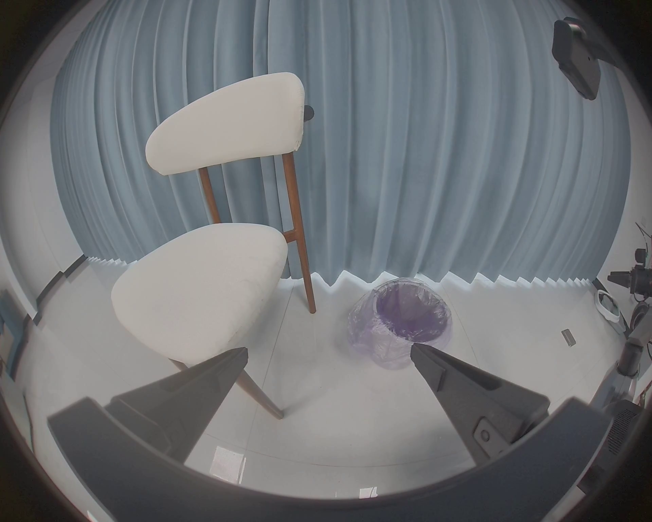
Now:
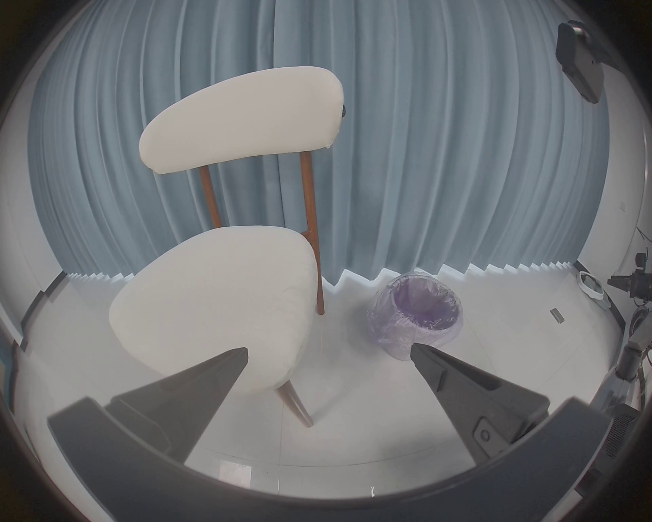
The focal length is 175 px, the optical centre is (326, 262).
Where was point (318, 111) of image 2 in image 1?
[283, 117]
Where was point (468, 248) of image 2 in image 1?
[476, 256]
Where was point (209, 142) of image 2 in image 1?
[203, 148]
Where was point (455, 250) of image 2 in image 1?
[462, 257]
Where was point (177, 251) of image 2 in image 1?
[175, 243]
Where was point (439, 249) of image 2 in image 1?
[443, 256]
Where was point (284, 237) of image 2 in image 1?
[262, 235]
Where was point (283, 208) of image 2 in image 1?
[279, 207]
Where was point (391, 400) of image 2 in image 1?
[366, 407]
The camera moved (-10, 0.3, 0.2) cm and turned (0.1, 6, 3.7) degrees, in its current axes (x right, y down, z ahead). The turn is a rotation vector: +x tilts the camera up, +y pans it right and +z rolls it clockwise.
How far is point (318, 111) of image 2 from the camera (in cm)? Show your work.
Same point in image 1: (283, 117)
Lens distortion: too large to triangulate
Estimated depth: about 23.3 cm
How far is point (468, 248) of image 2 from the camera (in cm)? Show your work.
Same point in image 1: (476, 256)
Lens distortion: too large to triangulate
Estimated depth: about 80.2 cm
